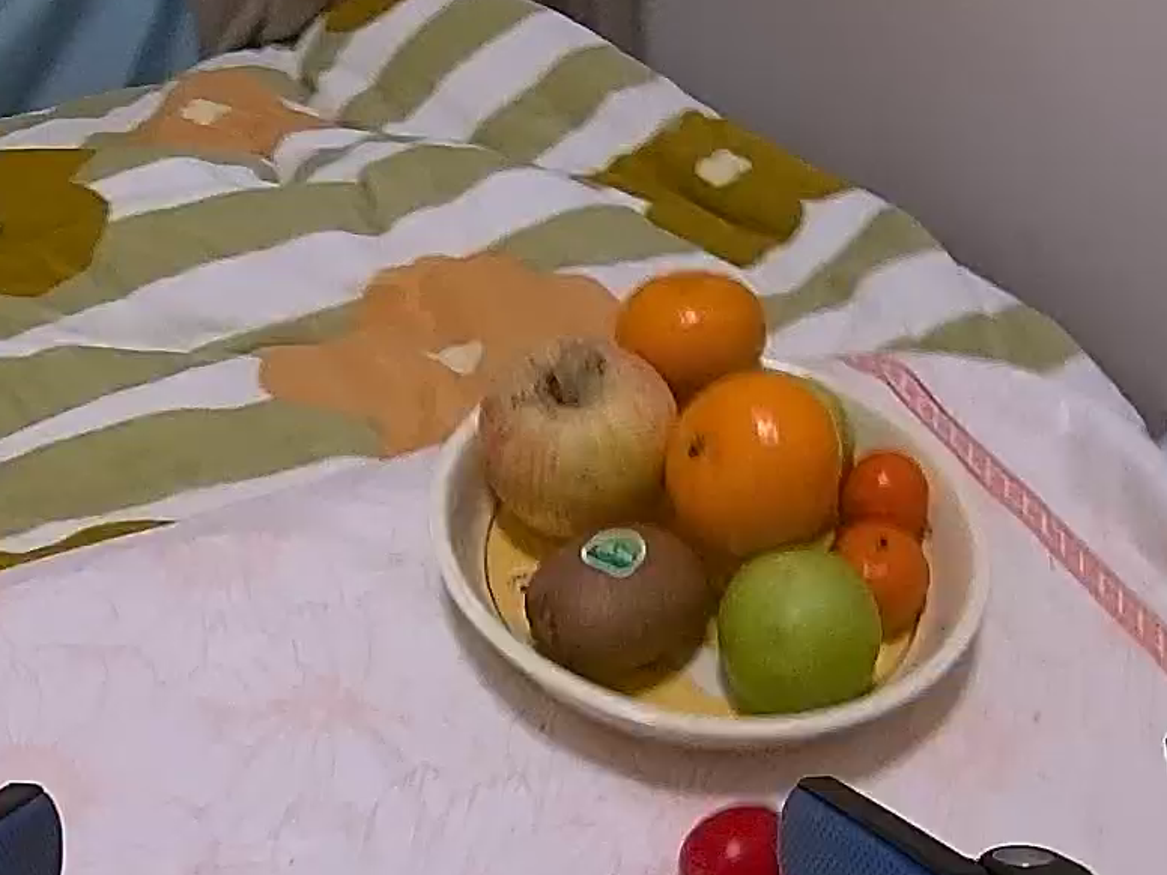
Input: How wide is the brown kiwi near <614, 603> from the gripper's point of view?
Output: Something like 5.9 cm.
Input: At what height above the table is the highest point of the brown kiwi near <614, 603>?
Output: It reaches 4.3 cm.
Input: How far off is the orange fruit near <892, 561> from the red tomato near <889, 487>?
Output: Looks like 3.5 cm.
